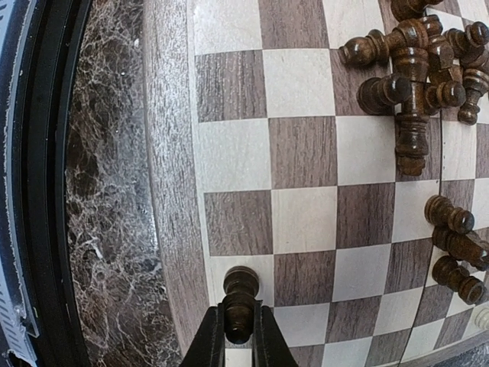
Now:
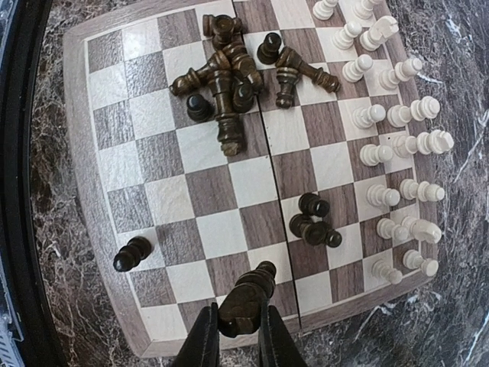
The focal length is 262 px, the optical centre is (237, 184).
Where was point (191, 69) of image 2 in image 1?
[377, 32]
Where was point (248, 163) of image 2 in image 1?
[417, 185]
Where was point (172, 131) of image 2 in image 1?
[330, 116]
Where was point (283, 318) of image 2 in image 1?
[385, 364]
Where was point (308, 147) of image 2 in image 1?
[474, 176]
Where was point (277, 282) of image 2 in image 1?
[397, 329]
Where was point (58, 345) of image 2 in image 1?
[83, 352]
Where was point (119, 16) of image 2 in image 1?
out of view
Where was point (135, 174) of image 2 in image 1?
[259, 173]
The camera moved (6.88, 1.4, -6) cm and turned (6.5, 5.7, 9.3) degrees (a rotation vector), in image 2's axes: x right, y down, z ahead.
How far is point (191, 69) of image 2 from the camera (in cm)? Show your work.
In image 1: (377, 32)
Lens distortion: too large to triangulate
Depth by eye ~ 15.6 cm
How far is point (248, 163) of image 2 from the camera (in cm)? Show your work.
In image 1: (417, 185)
Lens distortion: too large to triangulate
Depth by eye ~ 17.5 cm
